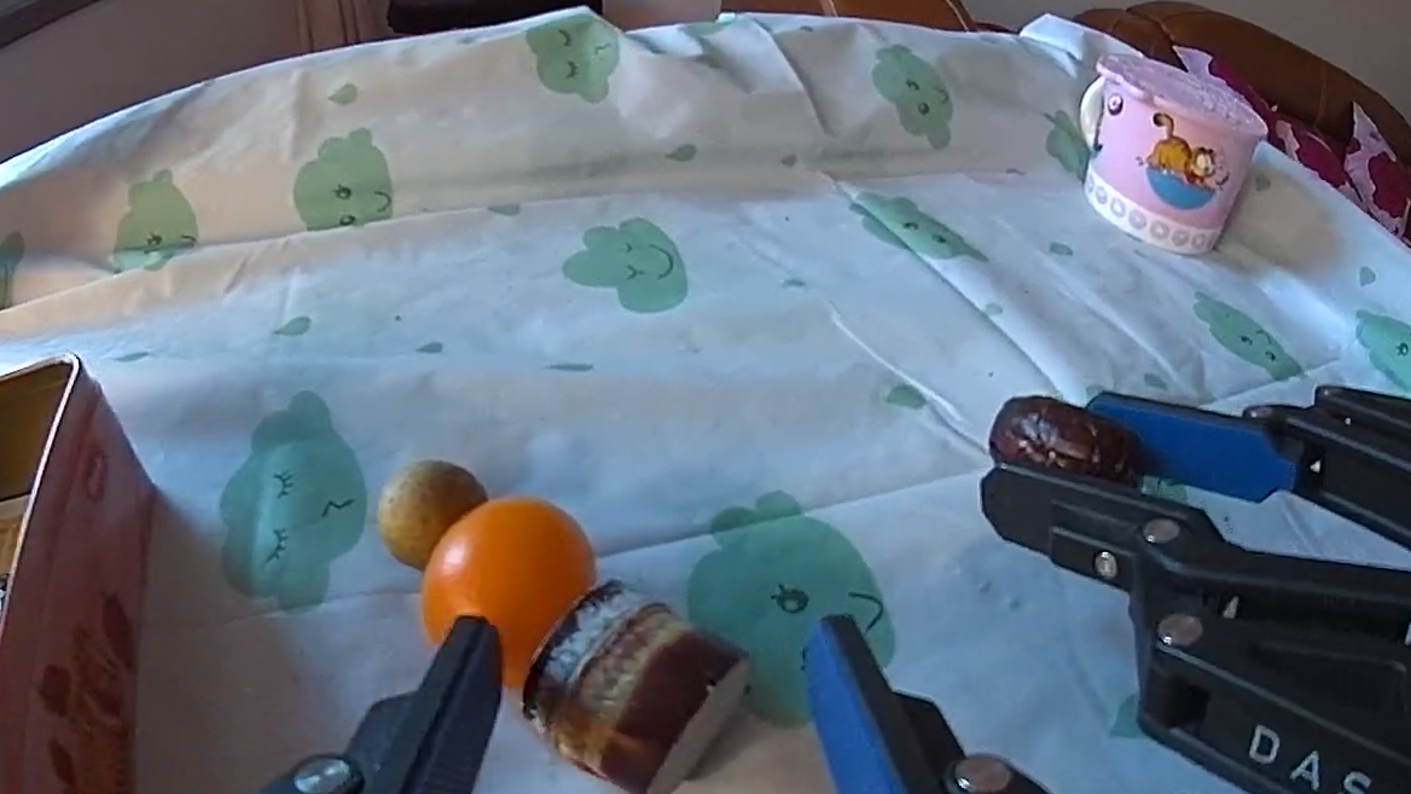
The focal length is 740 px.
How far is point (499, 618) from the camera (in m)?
0.13
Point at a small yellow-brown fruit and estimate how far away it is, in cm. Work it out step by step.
Pixel: (431, 511)
Endpoints: (385, 547), (460, 466)
Size in pixels = √((460 − 385)² + (547 − 466)²) = 110 px
True size ≈ 2.5 cm
Distance from the camera = focal length × true size / size in pixels = 740 × 2.5 / 110 = 16.8 cm
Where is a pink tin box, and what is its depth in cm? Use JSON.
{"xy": [69, 586], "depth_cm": 11.9}
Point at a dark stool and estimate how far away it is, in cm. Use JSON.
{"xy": [494, 0], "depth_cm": 161.3}
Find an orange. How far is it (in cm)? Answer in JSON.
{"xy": [506, 569], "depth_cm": 13.3}
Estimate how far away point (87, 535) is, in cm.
13.2
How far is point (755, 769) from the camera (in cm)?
13.3
